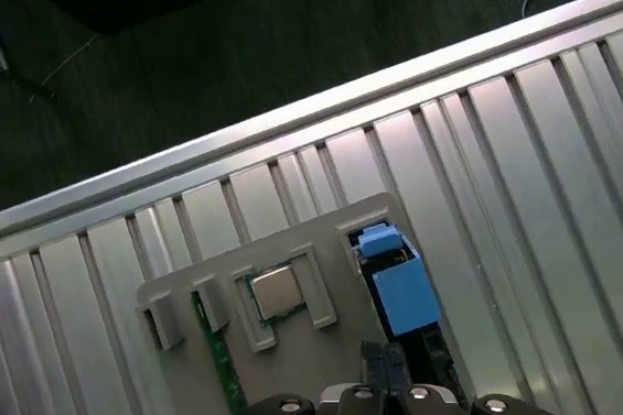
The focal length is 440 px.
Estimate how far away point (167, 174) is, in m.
0.341
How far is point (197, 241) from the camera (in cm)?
33.3
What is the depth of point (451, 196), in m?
0.337
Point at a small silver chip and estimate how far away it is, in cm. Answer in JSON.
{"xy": [276, 290], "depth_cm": 31.3}
